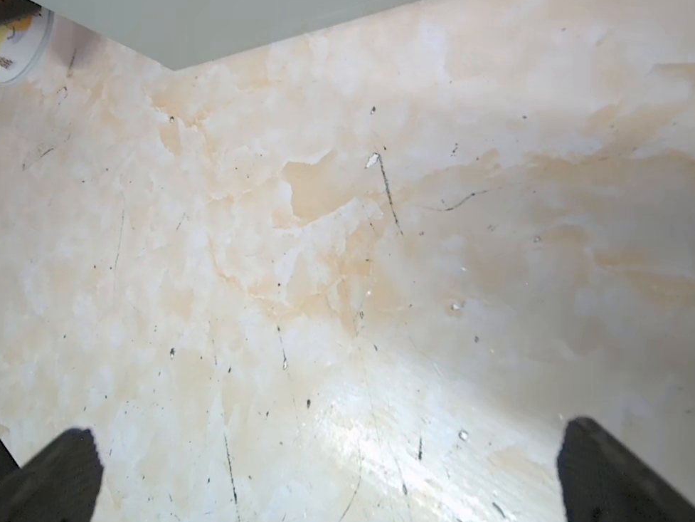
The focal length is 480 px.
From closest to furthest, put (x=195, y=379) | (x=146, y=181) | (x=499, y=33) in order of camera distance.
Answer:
(x=499, y=33) → (x=195, y=379) → (x=146, y=181)

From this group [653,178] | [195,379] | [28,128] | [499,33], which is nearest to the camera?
[653,178]

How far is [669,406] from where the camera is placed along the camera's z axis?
0.148 metres

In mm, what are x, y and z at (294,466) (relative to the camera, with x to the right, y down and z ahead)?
(-23, 77, 214)

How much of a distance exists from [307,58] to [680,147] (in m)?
0.155

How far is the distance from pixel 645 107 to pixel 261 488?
201 mm

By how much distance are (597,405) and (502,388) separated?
28 mm

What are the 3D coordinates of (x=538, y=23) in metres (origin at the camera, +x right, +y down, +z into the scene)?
(0.070, -0.082, 0.168)

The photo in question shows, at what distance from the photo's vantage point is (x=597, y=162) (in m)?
0.157

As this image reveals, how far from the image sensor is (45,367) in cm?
32.2

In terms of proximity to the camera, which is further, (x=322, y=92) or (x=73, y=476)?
(x=322, y=92)

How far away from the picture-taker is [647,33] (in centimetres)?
15.0

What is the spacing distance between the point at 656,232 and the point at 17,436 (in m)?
0.380

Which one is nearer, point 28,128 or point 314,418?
point 314,418

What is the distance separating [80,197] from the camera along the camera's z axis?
32.0 cm

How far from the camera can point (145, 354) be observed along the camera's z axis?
0.269 m

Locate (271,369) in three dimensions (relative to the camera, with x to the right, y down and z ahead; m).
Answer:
(-0.035, 0.043, 0.223)

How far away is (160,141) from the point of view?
0.914ft

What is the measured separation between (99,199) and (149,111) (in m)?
0.067

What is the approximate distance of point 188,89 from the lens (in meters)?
0.268

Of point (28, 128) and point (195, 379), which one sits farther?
point (28, 128)

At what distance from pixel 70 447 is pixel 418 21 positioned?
0.593 feet

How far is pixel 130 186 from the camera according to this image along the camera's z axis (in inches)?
11.45
